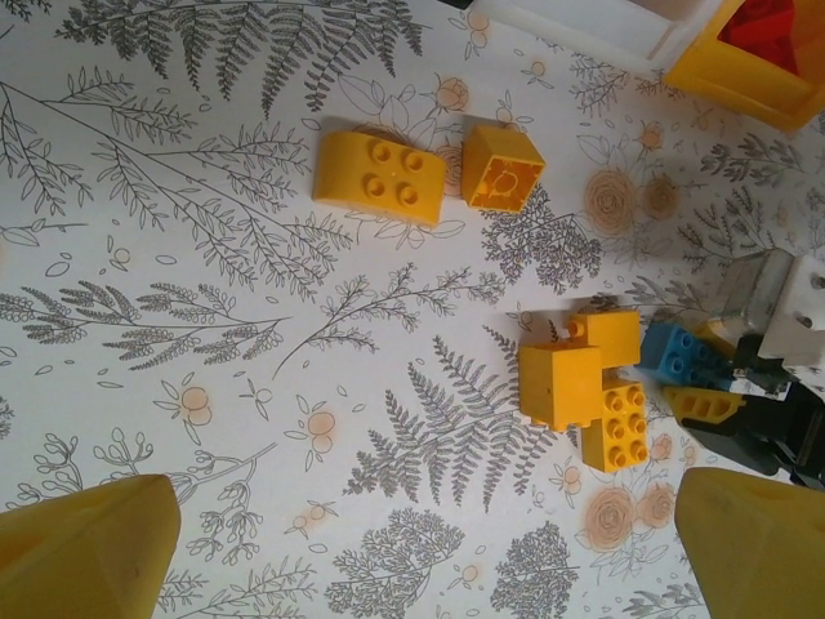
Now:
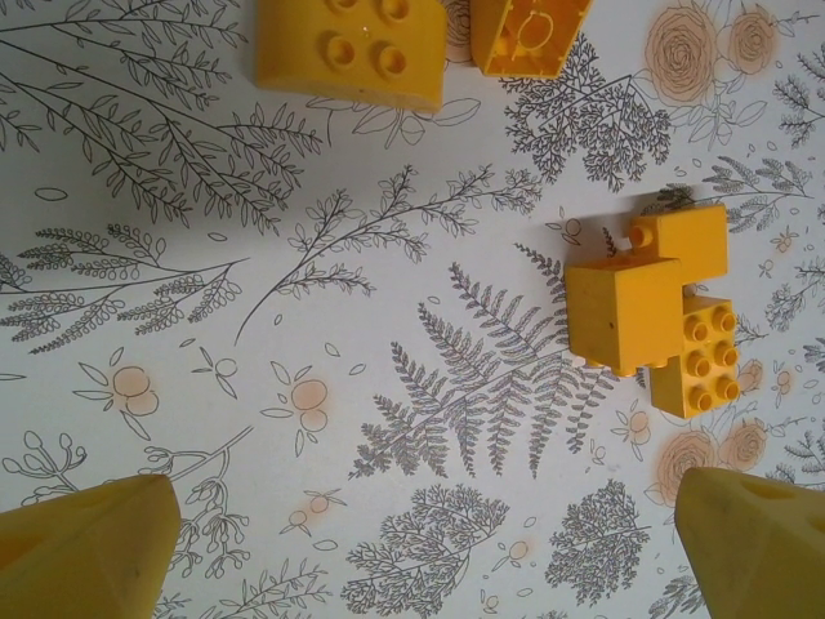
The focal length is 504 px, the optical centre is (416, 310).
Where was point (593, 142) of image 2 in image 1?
[544, 258]
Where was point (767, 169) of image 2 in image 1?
[673, 288]
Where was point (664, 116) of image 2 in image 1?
[596, 244]
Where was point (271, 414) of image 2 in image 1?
[291, 435]
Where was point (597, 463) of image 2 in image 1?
[537, 506]
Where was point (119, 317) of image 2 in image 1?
[195, 350]
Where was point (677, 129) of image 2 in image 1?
[606, 253]
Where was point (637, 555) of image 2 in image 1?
[567, 591]
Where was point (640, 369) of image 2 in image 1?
[572, 430]
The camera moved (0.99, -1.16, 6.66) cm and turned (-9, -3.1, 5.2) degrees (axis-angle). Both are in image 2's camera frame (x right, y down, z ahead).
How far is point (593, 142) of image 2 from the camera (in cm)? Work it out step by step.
In image 1: (544, 258)
Lens distortion: small
With the camera's turn undone = (544, 258) rotated by (9, 3.1, -5.2) degrees = (569, 161)
Disparity in x = 569 - 593 = -24 px
Pixels from centre = 569 - 416 = 153 px
Depth = (focal length * move right - pixels from centre * move ahead) / disparity = (504 * 0.99 - 153 * 6.66) / (-24) = (498.96 - 1018.98) / (-24) = -520.02 / (-24) = 21.7 cm
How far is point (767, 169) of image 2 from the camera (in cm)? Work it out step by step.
In image 1: (673, 288)
Lens distortion: small
With the camera's turn undone = (673, 288) rotated by (9, 3.1, -5.2) degrees = (708, 180)
Disparity in x = 708 - 767 = -59 px
Pixels from centre = 708 - 416 = 292 px
Depth = (focal length * move right - pixels from centre * move ahead) / disparity = (504 * 0.99 - 292 * 6.66) / (-59) = (498.96 - 1944.72) / (-59) = -1445.76 / (-59) = 24.5 cm
